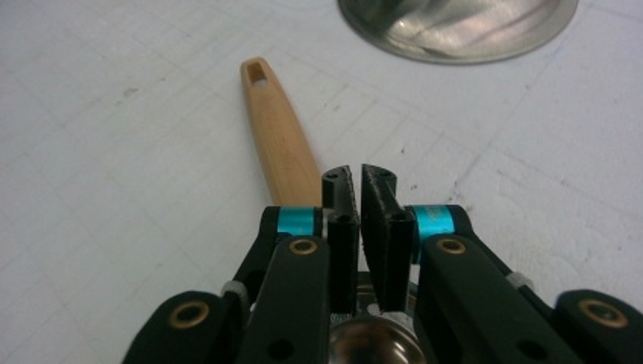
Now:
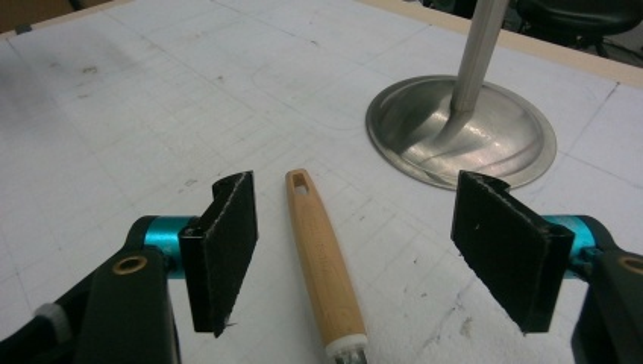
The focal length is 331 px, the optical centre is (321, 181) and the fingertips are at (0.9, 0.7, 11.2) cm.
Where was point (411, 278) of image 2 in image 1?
[399, 170]
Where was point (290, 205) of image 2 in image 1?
[246, 100]
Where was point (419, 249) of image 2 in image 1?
[407, 136]
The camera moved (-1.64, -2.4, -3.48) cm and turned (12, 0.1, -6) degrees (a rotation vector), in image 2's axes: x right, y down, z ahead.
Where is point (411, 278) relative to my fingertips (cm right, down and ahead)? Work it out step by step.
In image 1: (399, 170)
Lens distortion: small
With the camera's turn undone = (399, 170) rotated by (-12, -0.1, 6) degrees = (397, 248)
Disparity in y = 248 − 278 = -30 px
Pixels from centre = 248 − 181 = 67 px
Depth = (focal length × move down − pixels from centre × move ahead) / disparity = (331 × (-2.4) − 67 × (-3.48)) / (-30) = (-794.4 − (-233.16)) / (-30) = -561.24 / (-30) = 18.7 cm
Right of the camera = (x − centre x) × depth / focal length = (411 − 321) × 18.7 / 331 = 5.1 cm
Down from the camera = (y − centre y) × depth / focal length = (278 − 181) × 18.7 / 331 = 5.5 cm
Offset = (right, down, depth) − fingertips = (5.1, 5.5, 18.7) − (0.9, 0.7, 11.2) = (4.2, 4.8, 7.5) cm
If I closed now, would that point be between the fingertips? no
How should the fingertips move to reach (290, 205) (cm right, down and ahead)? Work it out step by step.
In image 1: (246, 100)
Lens distortion: small
With the camera's turn undone = (246, 100) rotated by (-12, -0.1, 6) degrees = (253, 164)
Disparity in y = 164 − 205 = -41 px
Pixels from centre = 164 − 181 = -17 px
Depth = (focal length × move down − pixels from centre × move ahead) / disparity = (331 × (-2.4) − (-17) × (-3.48)) / (-41) = (-794.4 − 59.16) / (-41) = -853.56 / (-41) = 20.8 cm
Right of the camera = (x − centre x) × depth / focal length = (290 − 321) × 20.8 / 331 = -1.9 cm
Down from the camera = (y − centre y) × depth / focal length = (205 − 181) × 20.8 / 331 = 1.5 cm
Offset = (right, down, depth) − fingertips = (-1.9, 1.5, 20.8) − (0.9, 0.7, 11.2) = (-2.8, 0.8, 9.6) cm
If I closed now, would that point be between the fingertips? no
